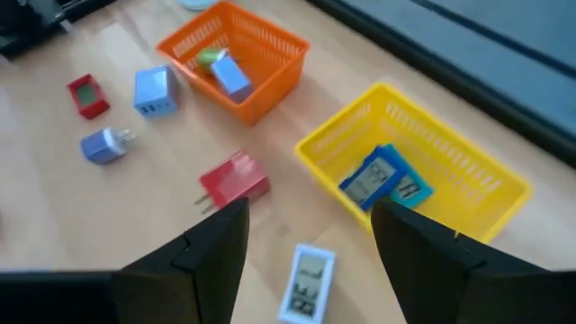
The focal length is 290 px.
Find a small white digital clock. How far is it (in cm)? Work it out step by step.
Position in the image: (302, 307)
Edges: (289, 281), (329, 292)
Size in the image = √((329 - 289)² + (292 - 281)²) = 41 px
Actual size ≈ 3.4 cm
Distance = focal length · actual size / size in the image = 290 · 3.4 / 41 = 24.0 cm
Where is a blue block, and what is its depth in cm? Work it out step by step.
Position in the image: (157, 82)
Edges: (154, 68), (156, 116)
Size in the image = √((156 - 154)² + (116 - 68)²) = 48 px
Actual size ≈ 6.2 cm
Distance = focal length · actual size / size in the image = 290 · 6.2 / 48 = 37.5 cm
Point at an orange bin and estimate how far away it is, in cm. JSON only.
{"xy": [268, 49], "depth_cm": 37.2}
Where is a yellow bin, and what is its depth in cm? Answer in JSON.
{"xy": [481, 194], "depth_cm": 25.3}
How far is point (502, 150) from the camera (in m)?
0.293
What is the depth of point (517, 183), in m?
0.220
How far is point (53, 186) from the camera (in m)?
0.334
